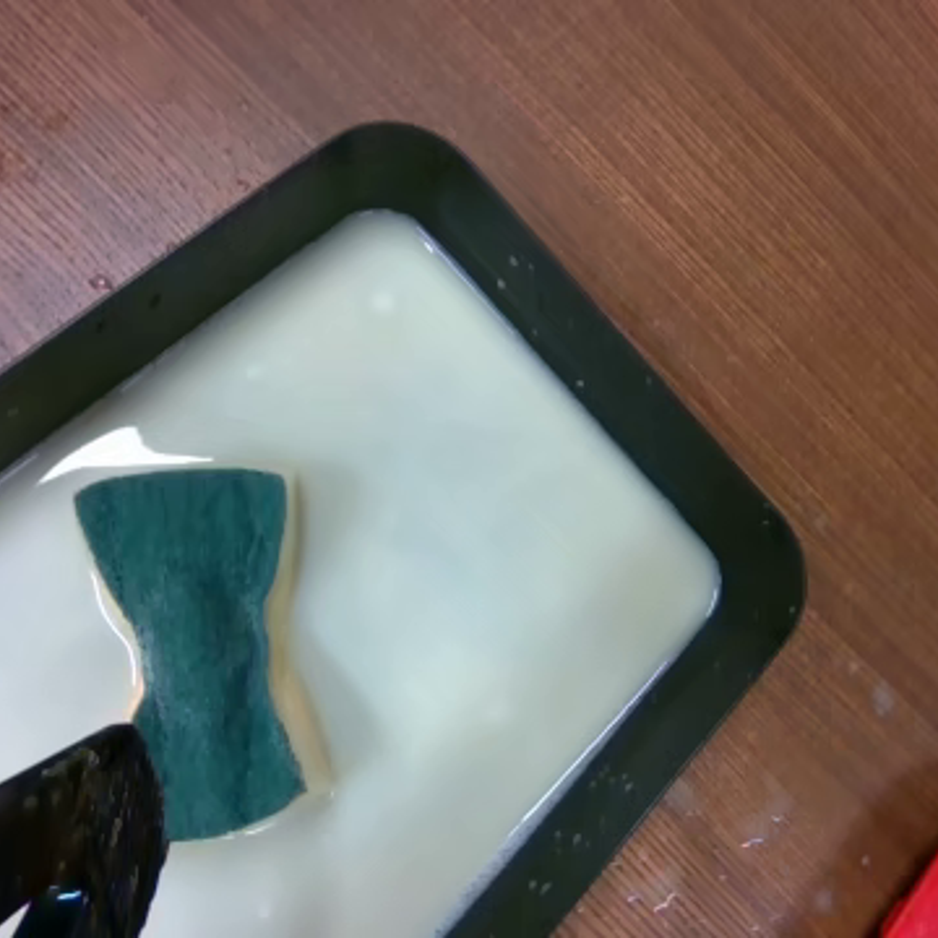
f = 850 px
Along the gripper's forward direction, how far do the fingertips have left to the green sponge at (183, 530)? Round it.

That'd be 10 cm.

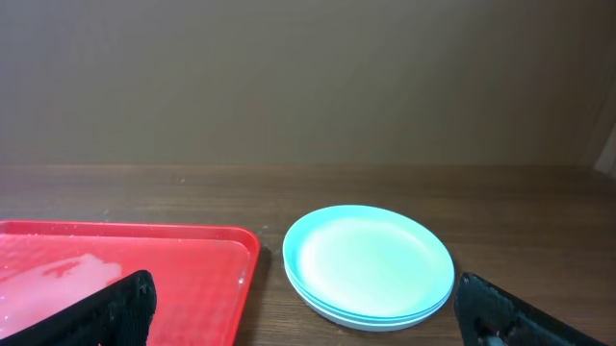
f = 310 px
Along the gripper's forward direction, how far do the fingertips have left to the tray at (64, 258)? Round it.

That'd be 23 cm.

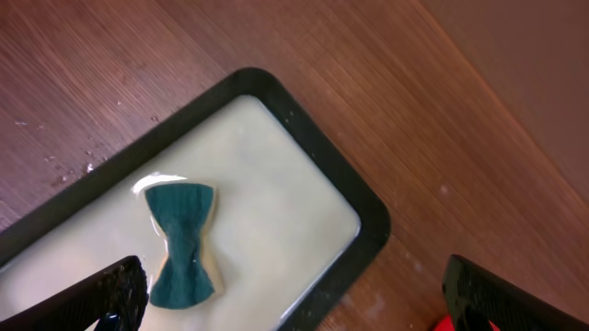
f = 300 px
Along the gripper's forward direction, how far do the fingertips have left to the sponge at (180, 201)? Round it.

That'd be 11 cm.

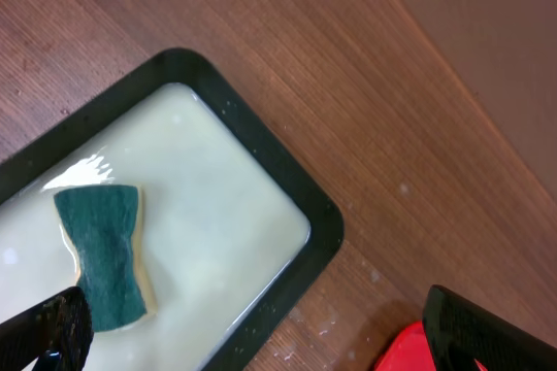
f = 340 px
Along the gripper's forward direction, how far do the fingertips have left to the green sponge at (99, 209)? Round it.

That'd be 10 cm.

